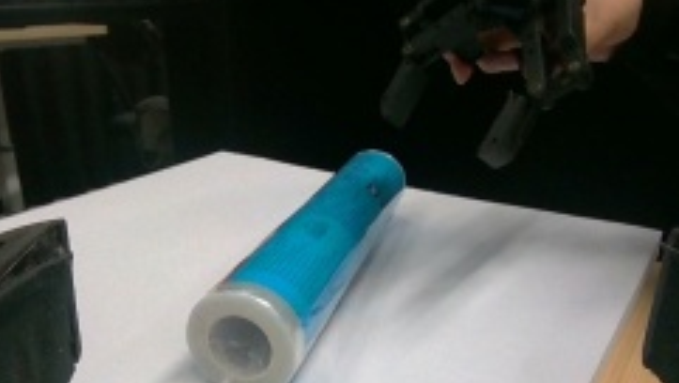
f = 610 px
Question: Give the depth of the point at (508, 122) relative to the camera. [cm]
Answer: From the viewpoint of this photo, the point at (508, 122) is 35.3 cm away.

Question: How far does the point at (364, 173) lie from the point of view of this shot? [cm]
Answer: Along the camera's viewing axis, the point at (364, 173) is 47.9 cm out.

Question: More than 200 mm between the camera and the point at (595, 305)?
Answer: Yes

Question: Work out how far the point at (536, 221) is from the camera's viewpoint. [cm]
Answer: The point at (536, 221) lies at roughly 55.6 cm from the camera.

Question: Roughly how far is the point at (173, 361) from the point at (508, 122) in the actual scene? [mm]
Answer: The distance separating the point at (173, 361) and the point at (508, 122) is roughly 231 mm.

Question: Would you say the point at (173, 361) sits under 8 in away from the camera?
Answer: No

